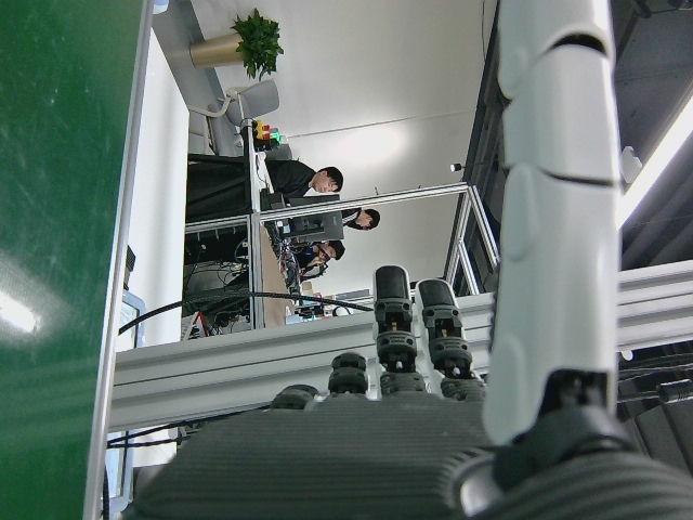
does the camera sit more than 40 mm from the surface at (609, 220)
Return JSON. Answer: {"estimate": true}
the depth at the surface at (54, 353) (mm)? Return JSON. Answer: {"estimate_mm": 225}
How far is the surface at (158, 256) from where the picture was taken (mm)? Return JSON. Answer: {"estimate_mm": 1106}
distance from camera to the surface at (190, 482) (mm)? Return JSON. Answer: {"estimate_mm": 92}
